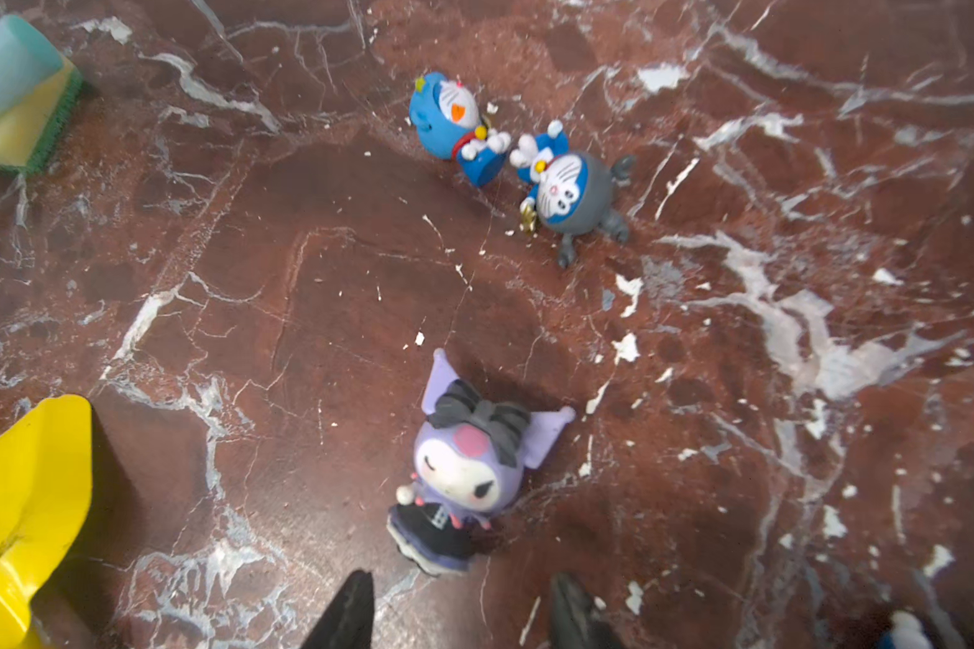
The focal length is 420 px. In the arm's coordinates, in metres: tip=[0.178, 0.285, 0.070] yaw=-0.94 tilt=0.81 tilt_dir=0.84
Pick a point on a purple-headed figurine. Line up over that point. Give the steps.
Purple-headed figurine: pixel (477, 444)
Spot straight below the gripper: (487, 556)
Offset right in the picture ≈ 0.002 m
Offset up in the picture ≈ 0.033 m
Picture right, in the arm's axes = (cos(yaw), sin(yaw)) = (cos(-0.94), sin(-0.94)) = (0.590, -0.808)
Picture up, in the arm's axes = (-sin(yaw), cos(yaw)) = (0.808, 0.590)
Move = offset right · picture right + offset up · picture up = 0.002 · (0.590, -0.808) + 0.033 · (0.808, 0.590) = (0.028, 0.018) m
Target = tip + move = (0.178, 0.285) + (0.028, 0.018) = (0.206, 0.303) m
Distance to move = √(0.028² + 0.018²) = 0.033 m
Lined up already (within 0.02 m)? 0.033 ≥ 0.02, so no
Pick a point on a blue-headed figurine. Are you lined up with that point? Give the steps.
Blue-headed figurine: pixel (456, 136)
Spot straight below the gripper: (487, 556)
Offset right in the picture ≈ -0.006 m
Offset up in the picture ≈ 0.157 m
Picture right, in the arm's axes = (cos(yaw), sin(yaw)) = (cos(-0.94), sin(-0.94)) = (0.590, -0.808)
Picture up, in the arm's axes = (-sin(yaw), cos(yaw)) = (0.808, 0.590)
Move = offset right · picture right + offset up · picture up = -0.006 · (0.590, -0.808) + 0.157 · (0.808, 0.590) = (0.123, 0.097) m
Target = tip + move = (0.178, 0.285) + (0.123, 0.097) = (0.301, 0.382) m
Distance to move = √(0.123² + 0.097²) = 0.157 m
Lined up (within 0.02 m)? 0.157 ≥ 0.02, so no
